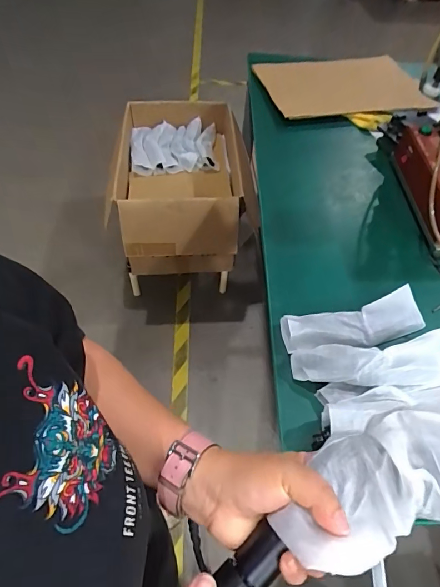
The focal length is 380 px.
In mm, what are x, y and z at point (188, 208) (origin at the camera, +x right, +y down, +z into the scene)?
(-96, -258, 1169)

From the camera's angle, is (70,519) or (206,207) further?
(206,207)

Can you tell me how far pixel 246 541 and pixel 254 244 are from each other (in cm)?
150.8

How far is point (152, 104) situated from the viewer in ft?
5.036

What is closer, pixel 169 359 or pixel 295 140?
pixel 295 140

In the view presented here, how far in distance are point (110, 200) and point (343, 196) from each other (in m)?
0.678

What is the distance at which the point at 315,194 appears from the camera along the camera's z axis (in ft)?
3.237

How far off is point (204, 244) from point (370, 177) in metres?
0.531

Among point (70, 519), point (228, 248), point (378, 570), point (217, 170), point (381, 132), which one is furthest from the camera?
point (217, 170)

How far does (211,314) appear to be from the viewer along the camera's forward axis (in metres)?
1.636

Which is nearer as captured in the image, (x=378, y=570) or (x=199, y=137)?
(x=378, y=570)

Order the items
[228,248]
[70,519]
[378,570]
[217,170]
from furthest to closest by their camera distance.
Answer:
[217,170]
[228,248]
[378,570]
[70,519]

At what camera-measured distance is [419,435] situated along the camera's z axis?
277 mm

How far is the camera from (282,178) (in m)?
1.032

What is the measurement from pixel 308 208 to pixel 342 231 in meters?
0.108

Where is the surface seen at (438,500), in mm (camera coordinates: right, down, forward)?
(145, 137, 255)

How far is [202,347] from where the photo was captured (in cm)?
148.7

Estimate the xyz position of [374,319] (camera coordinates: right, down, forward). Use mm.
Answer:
(292, 50, 723)

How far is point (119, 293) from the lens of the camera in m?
1.634

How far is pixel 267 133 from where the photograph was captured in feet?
3.890

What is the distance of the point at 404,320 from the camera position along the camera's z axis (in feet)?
2.346

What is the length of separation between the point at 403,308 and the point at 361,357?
176 mm

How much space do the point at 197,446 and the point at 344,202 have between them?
0.826 metres
